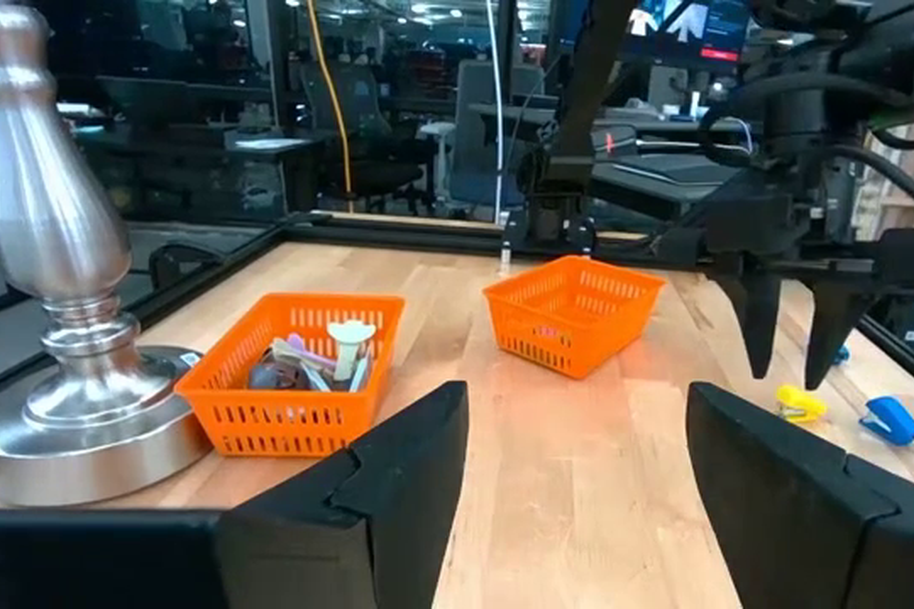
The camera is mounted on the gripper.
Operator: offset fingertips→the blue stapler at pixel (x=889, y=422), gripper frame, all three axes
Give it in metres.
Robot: That's 0.269 m right, 0.167 m down and 0.267 m forward.
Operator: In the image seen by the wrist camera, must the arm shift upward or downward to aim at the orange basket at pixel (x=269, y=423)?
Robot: Move the hand down.
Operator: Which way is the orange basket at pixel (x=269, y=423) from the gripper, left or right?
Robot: Left!
